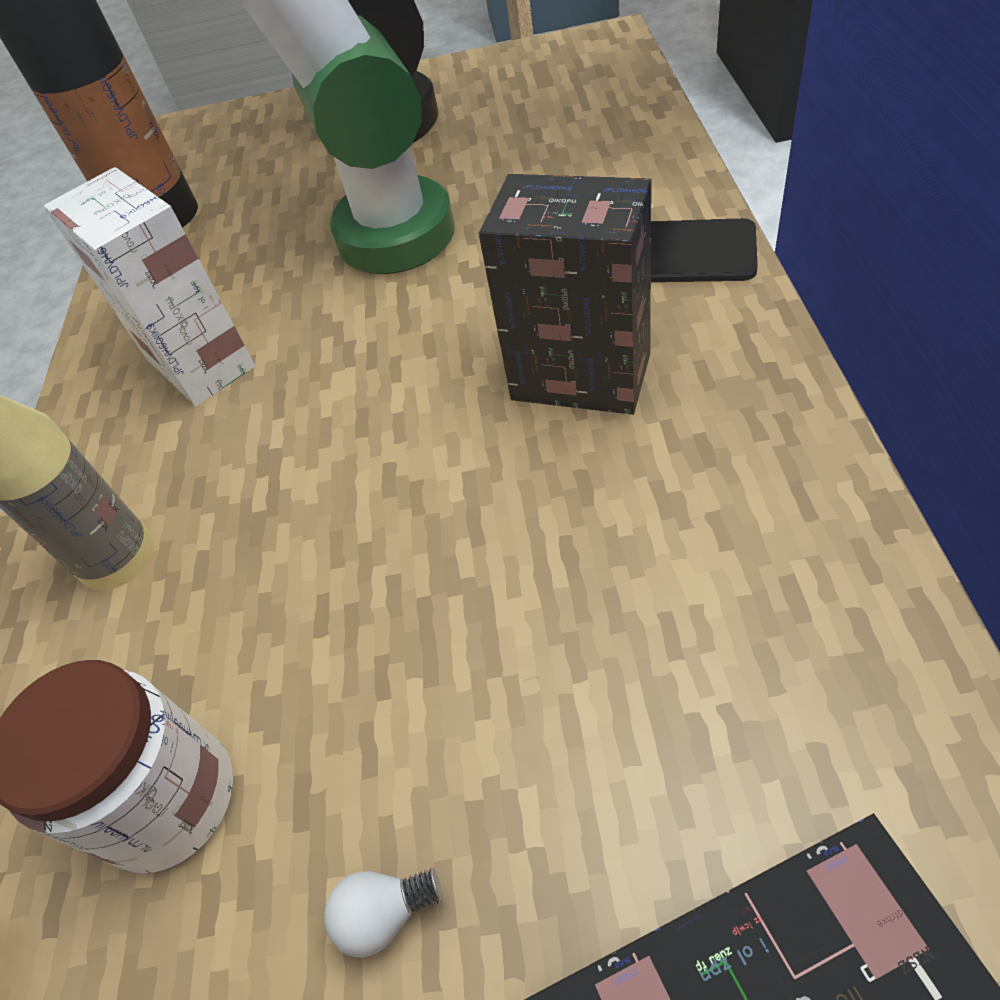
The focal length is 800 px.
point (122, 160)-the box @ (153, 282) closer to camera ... the box @ (153, 282)
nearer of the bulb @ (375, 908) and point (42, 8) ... the bulb @ (375, 908)
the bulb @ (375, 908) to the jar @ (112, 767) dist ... 139 mm
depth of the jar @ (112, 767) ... 362 mm
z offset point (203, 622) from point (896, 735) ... 108 mm
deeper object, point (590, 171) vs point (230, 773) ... point (590, 171)
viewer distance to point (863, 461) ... 532 mm
